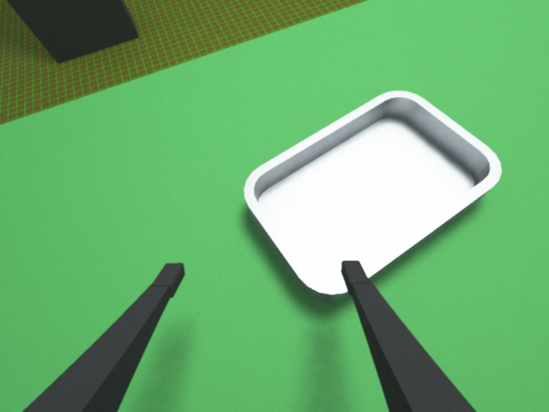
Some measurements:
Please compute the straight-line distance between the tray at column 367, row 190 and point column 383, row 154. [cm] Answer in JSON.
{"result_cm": 3.7}
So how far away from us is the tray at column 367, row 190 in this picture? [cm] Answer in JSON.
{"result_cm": 24.0}
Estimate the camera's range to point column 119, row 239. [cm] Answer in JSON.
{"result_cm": 24.3}
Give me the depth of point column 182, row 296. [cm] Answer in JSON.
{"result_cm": 21.8}
